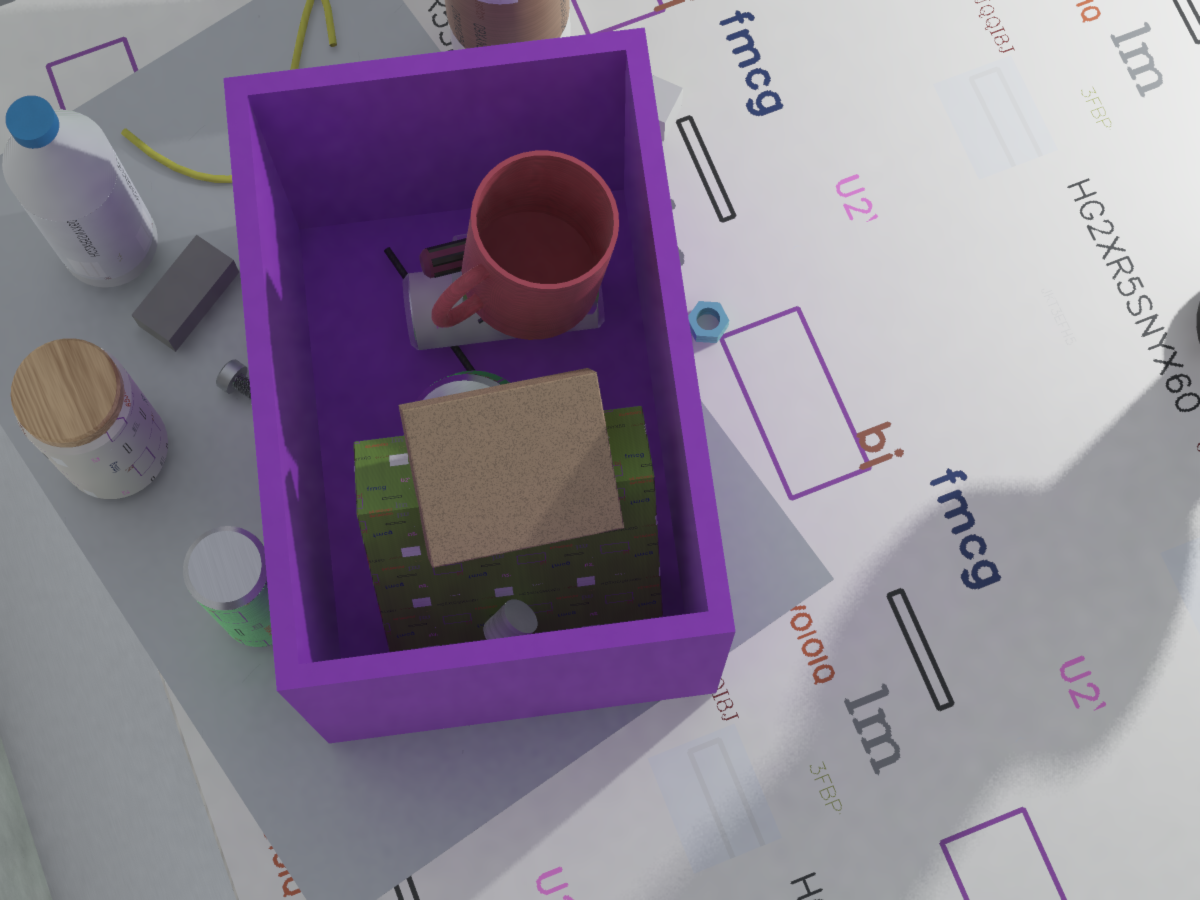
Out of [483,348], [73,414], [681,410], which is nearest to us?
[681,410]

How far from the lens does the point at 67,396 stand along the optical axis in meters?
1.280

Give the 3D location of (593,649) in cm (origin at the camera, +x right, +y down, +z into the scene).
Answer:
(-0.4, 11.2, 115.0)

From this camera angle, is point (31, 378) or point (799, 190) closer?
point (31, 378)

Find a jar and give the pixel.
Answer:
[89,418]

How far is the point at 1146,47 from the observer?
1.493 meters

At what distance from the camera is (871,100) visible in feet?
4.863

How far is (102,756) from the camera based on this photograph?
2.046 m

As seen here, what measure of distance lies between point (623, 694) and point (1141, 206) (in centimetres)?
51.8

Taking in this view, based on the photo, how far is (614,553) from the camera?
1269 millimetres

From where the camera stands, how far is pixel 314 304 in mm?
1438

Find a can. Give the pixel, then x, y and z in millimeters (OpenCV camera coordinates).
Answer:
(231,582), at (-226, 81, 1250)

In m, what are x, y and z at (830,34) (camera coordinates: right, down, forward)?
(0.169, -0.305, 1.497)

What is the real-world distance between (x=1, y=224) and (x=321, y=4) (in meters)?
0.282

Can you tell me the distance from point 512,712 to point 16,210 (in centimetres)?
51.4

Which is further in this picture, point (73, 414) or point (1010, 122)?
point (1010, 122)

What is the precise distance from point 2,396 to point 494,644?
47.3 centimetres

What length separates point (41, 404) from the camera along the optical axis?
1.278 meters

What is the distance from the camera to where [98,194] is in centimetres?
131.8
